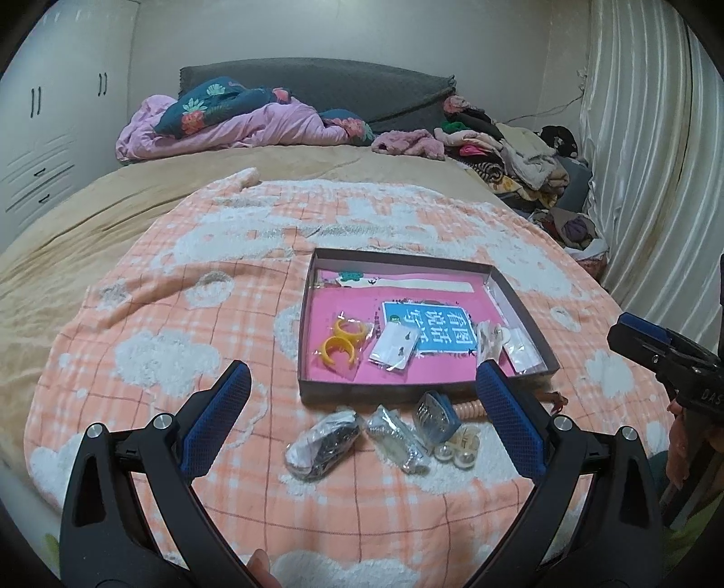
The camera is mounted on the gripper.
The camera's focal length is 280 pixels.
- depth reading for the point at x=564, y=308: 431 mm
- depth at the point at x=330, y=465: 200 mm
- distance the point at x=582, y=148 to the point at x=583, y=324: 1949 mm
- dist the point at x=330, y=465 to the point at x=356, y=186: 743 mm
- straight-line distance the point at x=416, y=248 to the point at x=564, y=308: 318 mm
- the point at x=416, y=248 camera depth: 514 mm
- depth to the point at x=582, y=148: 1394 mm
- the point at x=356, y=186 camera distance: 789 mm
